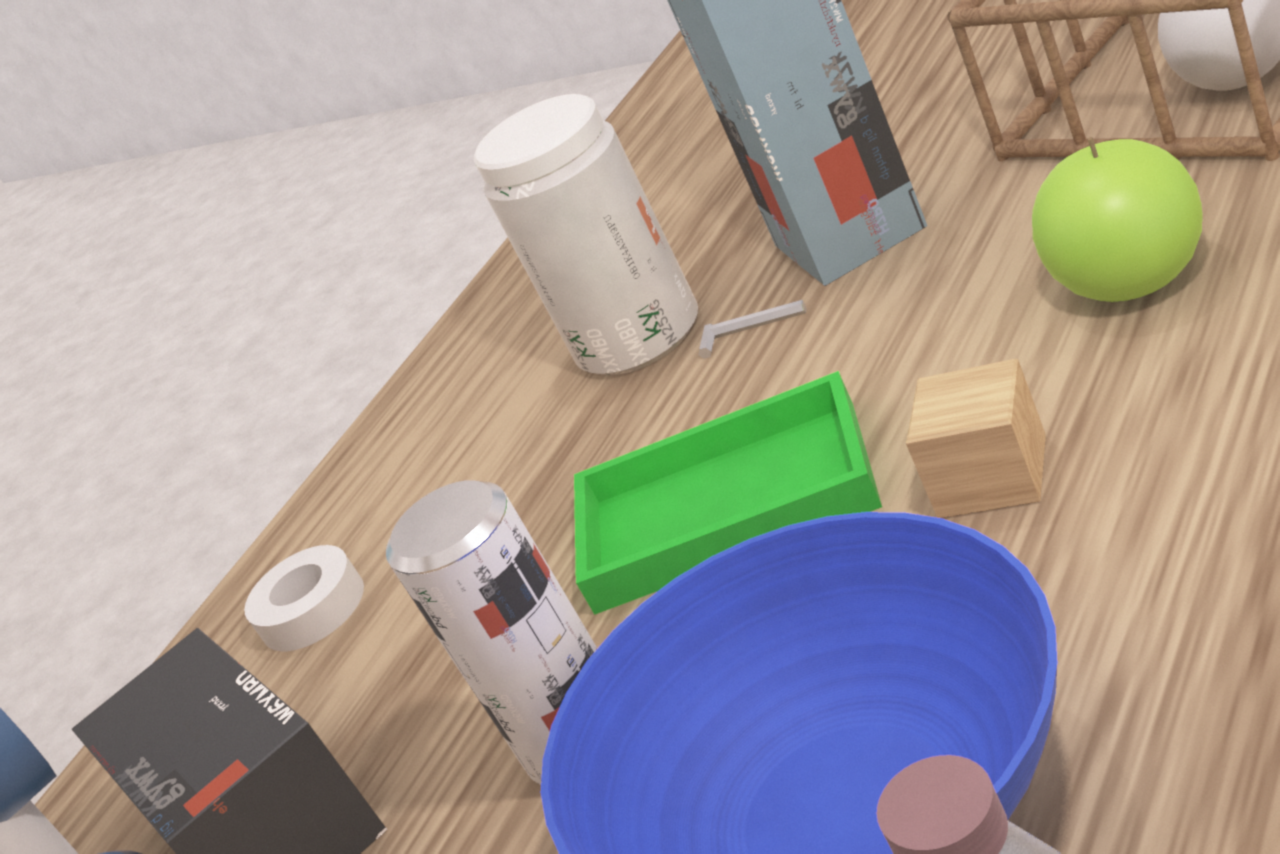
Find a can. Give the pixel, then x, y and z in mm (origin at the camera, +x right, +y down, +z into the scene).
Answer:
(493, 608), at (-57, 71, 654)

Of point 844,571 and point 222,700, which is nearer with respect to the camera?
point 844,571

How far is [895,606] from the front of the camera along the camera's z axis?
2.191ft

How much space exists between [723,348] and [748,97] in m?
0.142

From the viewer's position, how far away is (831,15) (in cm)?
88.9

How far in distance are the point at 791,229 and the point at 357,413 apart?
2147 mm

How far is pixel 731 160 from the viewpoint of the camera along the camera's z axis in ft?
3.748

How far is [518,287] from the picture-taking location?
112.4 centimetres

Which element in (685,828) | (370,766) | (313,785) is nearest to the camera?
(685,828)

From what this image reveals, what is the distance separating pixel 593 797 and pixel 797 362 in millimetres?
336

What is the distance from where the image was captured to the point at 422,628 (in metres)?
0.852

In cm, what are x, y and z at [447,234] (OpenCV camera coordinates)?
(-40.0, -40.0, 350.1)

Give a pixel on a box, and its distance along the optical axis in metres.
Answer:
(225, 761), 0.705 metres

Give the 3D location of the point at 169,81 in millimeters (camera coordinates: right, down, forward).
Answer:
(-1297, -953, 4643)

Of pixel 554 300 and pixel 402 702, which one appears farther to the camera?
pixel 554 300

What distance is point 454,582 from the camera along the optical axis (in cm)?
64.5

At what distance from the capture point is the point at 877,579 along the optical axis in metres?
0.671

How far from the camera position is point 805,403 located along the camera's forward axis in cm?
84.3

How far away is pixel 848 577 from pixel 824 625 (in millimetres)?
23
